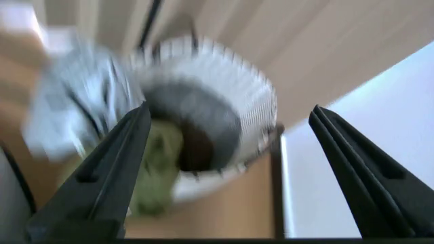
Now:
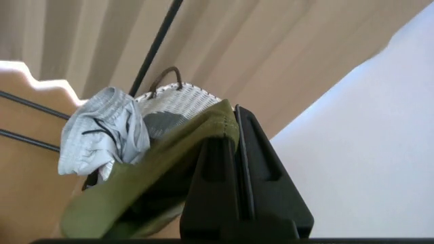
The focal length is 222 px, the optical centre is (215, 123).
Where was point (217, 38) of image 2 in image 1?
out of view
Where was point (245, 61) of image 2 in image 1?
[298, 11]
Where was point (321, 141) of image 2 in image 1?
[381, 132]
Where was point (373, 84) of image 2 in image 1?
out of view
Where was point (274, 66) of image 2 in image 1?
[338, 22]
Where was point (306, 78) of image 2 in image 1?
[380, 43]
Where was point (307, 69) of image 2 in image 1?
[386, 30]
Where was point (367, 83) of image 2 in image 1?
out of view
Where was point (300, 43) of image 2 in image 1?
out of view
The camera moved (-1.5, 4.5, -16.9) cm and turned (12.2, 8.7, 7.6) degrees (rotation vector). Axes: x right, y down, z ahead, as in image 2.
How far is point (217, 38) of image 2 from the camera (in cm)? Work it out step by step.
Same point in image 1: out of view, so can't triangulate
Depth ~ 88.7 cm
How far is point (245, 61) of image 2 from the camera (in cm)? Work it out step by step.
Same point in image 1: (298, 11)
Lens distortion: small
With the camera's turn undone = (298, 11) rotated by (-12.2, -8.7, -7.6) degrees = (246, 62)
Parallax in x = 246 - 245 = 1 px, too small to triangulate
Depth ~ 98.9 cm
